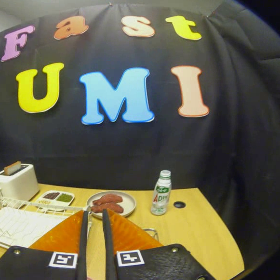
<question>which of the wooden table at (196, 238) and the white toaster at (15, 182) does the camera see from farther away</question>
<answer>The white toaster.</answer>
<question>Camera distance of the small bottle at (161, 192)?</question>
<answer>52.4 centimetres.</answer>
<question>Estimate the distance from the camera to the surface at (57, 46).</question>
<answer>67.1 centimetres.</answer>
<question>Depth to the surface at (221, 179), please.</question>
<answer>81.9 centimetres.</answer>
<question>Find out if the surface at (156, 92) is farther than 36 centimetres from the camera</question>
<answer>Yep.</answer>
